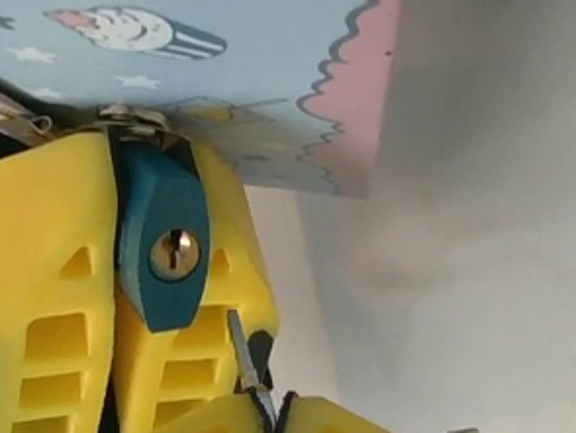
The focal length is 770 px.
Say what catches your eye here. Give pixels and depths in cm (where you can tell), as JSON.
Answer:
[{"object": "padlock", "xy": [159, 255], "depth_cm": 12.0}, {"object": "key", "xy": [247, 357]}]

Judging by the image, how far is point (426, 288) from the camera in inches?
10.81

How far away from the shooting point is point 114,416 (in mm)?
150

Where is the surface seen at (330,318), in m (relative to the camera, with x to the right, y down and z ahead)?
(0.021, 0.050, 0.389)

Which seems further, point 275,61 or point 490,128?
point 490,128

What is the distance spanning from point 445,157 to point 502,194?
0.105 feet

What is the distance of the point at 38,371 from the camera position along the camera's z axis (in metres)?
0.13

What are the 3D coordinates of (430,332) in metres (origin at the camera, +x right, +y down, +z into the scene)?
(0.051, 0.041, 0.279)

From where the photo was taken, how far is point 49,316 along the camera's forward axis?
0.13 metres

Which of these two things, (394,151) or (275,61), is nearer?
(275,61)

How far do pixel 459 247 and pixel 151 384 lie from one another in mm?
133

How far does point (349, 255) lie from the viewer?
347 millimetres

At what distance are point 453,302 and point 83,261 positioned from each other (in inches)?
6.38

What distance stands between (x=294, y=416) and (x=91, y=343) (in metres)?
0.06

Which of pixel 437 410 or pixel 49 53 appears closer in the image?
pixel 49 53

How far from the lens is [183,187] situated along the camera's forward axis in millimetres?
116

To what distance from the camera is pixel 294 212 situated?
0.42 metres

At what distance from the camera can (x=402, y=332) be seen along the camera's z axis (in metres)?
0.30
